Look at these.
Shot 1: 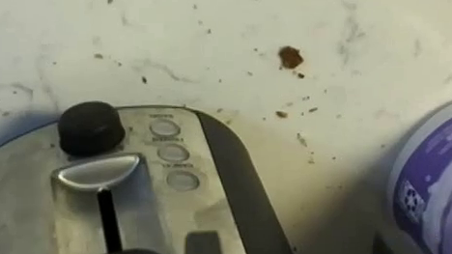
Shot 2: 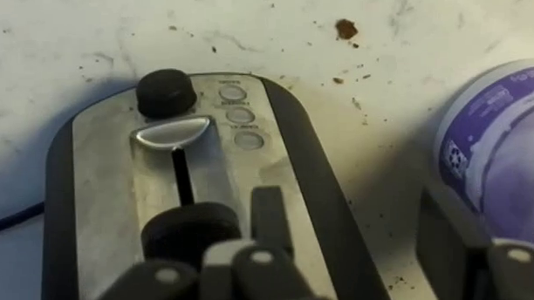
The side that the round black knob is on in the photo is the left.
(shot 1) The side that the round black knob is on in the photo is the left.
